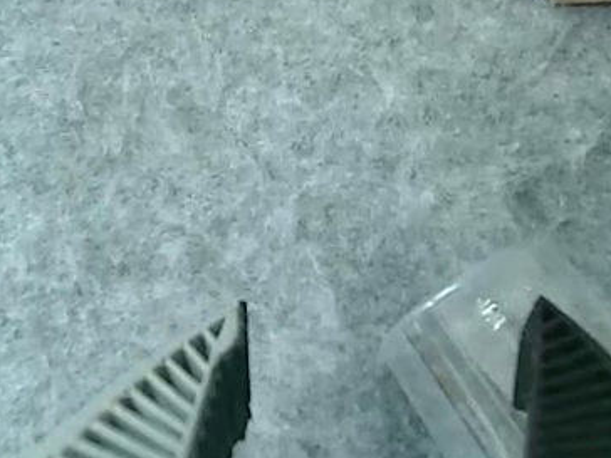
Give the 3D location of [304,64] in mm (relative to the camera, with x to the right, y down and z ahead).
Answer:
(0, -43, 196)

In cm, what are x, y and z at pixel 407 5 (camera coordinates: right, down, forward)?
(2.7, -5.9, 19.7)

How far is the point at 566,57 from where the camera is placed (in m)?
0.18

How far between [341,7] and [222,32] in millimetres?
33

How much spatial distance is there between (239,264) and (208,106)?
0.04 m

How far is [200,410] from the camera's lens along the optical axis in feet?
0.33

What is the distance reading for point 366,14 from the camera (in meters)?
0.20

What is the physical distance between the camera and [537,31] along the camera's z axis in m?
0.19

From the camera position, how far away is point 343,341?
17.2cm

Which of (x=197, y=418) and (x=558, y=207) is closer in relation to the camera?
(x=197, y=418)

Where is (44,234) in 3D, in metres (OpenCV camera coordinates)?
(-0.066, 0.001, 0.194)

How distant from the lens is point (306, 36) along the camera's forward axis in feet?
0.65

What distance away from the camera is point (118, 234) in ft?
0.62

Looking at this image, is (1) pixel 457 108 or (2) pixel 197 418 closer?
(2) pixel 197 418

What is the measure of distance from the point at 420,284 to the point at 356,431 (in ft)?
0.12

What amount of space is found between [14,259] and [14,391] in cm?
3.3

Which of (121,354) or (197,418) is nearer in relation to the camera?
(197,418)

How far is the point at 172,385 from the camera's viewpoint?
0.11 m

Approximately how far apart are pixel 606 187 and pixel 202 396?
11.2 cm

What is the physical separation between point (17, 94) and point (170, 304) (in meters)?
0.08

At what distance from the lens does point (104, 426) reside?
9.8 centimetres
